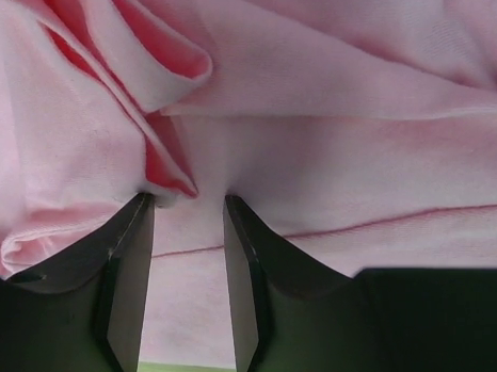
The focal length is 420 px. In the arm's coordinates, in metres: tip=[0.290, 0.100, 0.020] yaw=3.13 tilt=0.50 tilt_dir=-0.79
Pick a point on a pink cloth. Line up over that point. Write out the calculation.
Pink cloth: pixel (318, 59)
Spot straight below the gripper: (187, 202)
Error right in the image ≈ 0.037 m
Error up in the image ≈ 0.058 m
Image right, in the arm's axes = (cos(yaw), sin(yaw)) = (cos(3.13), sin(3.13)) = (-1.000, 0.012)
Image up, in the arm's axes = (-sin(yaw), cos(yaw)) = (-0.012, -1.000)
Move = error right × image right + error up × image up = 0.037 × (-1.000, 0.012) + 0.058 × (-0.012, -1.000) = (-0.038, -0.058) m
Goal = tip + move = (0.290, 0.100) + (-0.038, -0.058) = (0.252, 0.042) m
Length of the move = √((-0.038)² + (-0.058)²) = 0.069 m
Already lined up (within 0.02 m)? 0.069 ≥ 0.02, so no
